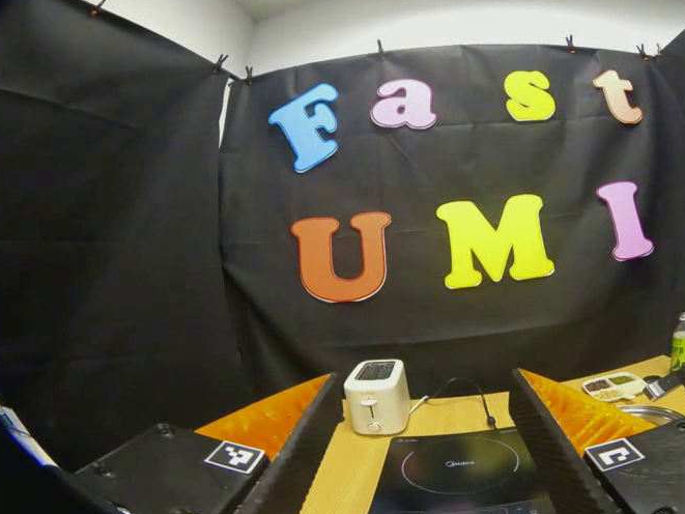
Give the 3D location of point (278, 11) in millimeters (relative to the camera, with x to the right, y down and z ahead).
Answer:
(-616, -1879, 1687)

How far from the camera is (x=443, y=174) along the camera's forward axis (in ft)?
3.249

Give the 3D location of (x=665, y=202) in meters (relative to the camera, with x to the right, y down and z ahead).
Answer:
(1.117, -0.205, 0.731)

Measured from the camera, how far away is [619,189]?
79.7cm

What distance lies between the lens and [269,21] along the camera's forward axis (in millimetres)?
1656

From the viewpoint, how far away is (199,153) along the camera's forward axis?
101.0cm

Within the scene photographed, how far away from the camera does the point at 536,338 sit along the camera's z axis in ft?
2.781

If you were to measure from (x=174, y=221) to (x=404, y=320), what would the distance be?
77.8cm

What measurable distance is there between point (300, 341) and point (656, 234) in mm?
1282

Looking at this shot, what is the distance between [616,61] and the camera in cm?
78.3

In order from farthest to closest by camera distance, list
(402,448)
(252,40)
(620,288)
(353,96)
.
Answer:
(252,40) > (353,96) > (620,288) > (402,448)

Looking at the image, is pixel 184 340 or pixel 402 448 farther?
pixel 184 340

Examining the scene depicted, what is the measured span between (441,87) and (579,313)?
1.004m

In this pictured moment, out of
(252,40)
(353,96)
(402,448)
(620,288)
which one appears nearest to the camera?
(402,448)

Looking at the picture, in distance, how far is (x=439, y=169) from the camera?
3.258ft

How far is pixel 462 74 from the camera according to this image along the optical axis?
97.5cm

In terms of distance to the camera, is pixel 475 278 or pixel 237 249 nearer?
pixel 475 278

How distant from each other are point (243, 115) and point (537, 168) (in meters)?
1.108

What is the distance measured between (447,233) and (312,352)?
23.70 inches

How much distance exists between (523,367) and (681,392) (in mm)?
503

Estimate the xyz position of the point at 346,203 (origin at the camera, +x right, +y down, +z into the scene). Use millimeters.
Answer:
(10, -191, 1043)

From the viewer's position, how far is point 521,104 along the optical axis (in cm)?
91.8

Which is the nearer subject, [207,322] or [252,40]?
[207,322]
